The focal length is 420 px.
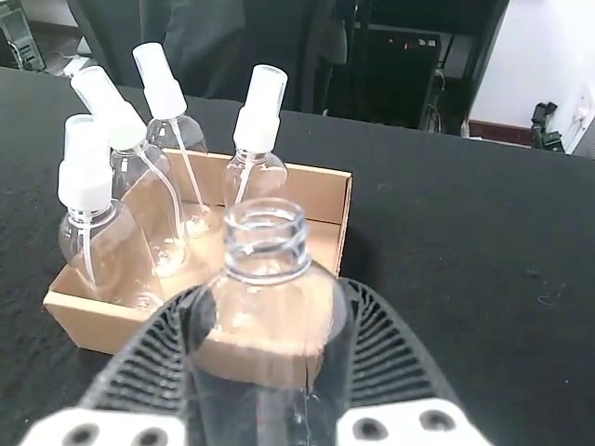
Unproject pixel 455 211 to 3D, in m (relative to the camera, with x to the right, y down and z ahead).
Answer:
(0.130, -0.008, 0.336)

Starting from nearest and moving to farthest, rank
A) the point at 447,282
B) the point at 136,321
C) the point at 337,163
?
the point at 136,321 < the point at 447,282 < the point at 337,163

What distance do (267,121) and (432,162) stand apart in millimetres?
205

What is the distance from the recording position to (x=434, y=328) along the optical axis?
266 millimetres

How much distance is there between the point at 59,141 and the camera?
16.01 inches

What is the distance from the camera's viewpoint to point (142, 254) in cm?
24.5

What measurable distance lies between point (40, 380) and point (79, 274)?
80 millimetres

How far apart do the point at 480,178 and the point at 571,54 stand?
1.039 meters

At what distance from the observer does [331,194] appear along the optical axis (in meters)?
0.318

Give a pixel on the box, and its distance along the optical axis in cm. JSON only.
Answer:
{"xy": [321, 190], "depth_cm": 31.9}

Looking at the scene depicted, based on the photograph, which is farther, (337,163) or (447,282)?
(337,163)

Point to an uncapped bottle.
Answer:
[268, 308]

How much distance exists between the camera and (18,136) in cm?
41.5

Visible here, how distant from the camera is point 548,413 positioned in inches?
9.02

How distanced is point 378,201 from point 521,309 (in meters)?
0.128

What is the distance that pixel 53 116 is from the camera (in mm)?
436

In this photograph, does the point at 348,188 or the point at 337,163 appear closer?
the point at 348,188

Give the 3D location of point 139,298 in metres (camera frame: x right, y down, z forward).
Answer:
(-0.093, 0.048, 0.260)

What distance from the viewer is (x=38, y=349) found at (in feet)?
0.860
